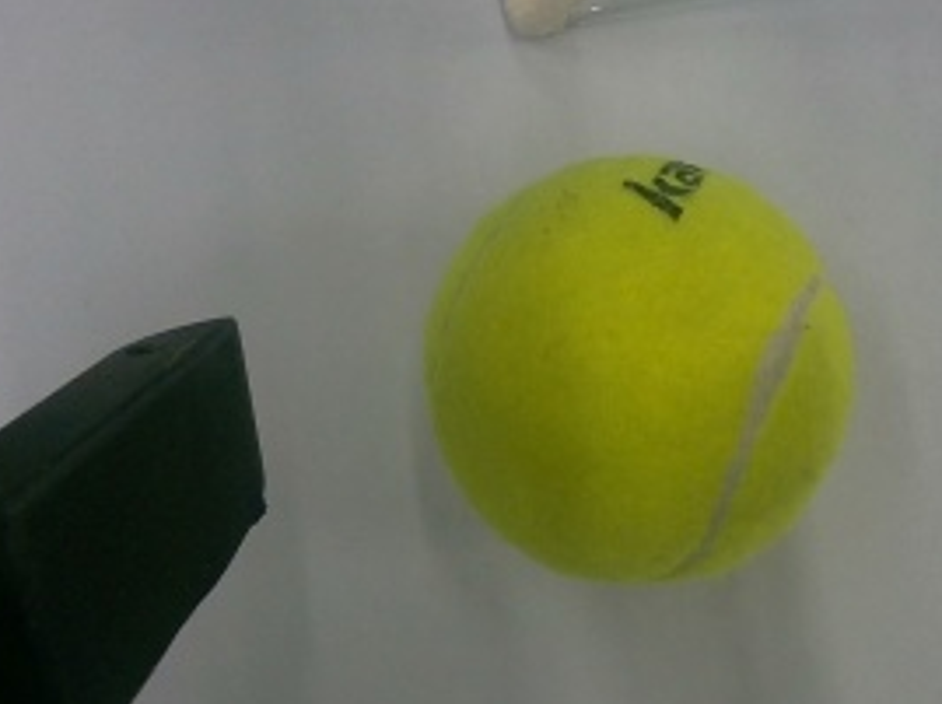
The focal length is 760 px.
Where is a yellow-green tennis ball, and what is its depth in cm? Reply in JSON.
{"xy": [642, 369], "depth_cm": 9.3}
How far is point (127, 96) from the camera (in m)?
0.159
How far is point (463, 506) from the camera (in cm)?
15.4
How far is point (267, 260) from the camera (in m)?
0.157
